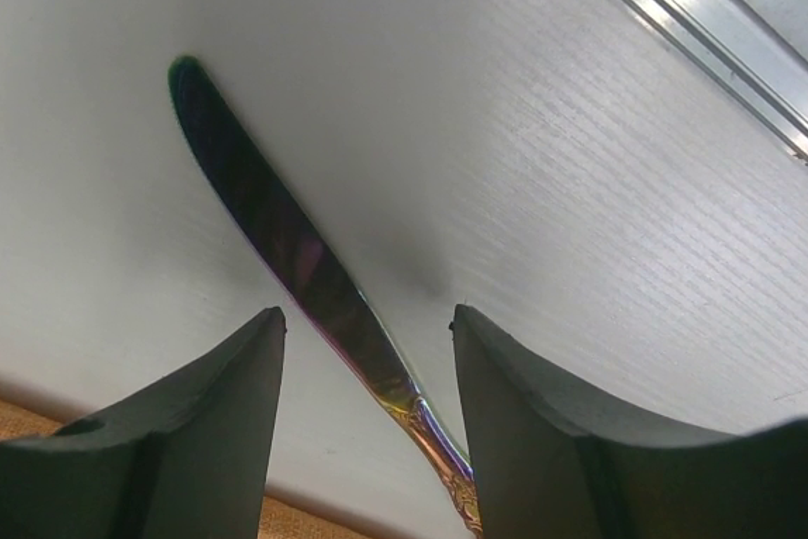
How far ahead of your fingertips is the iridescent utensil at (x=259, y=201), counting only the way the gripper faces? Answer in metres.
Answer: 0.019 m
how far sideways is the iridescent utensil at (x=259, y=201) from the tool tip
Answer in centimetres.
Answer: left: 2.8 cm
